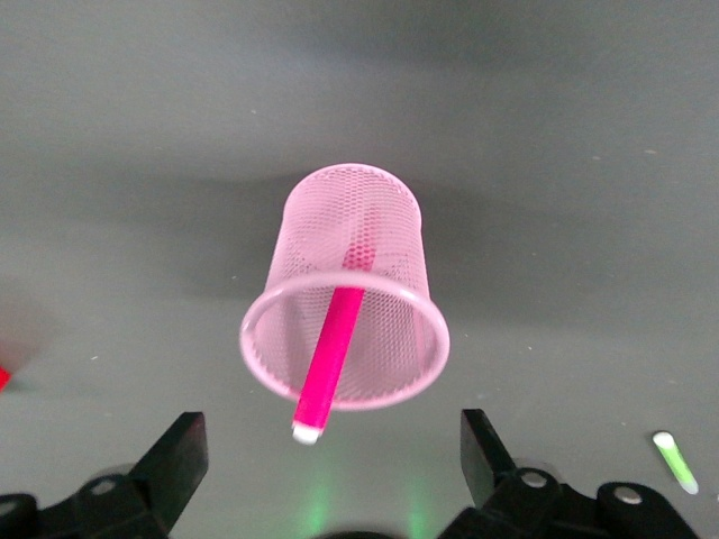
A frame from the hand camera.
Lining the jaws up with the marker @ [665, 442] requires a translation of 297 millimetres right and 119 millimetres down.
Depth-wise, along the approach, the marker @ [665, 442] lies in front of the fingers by 236 millimetres.
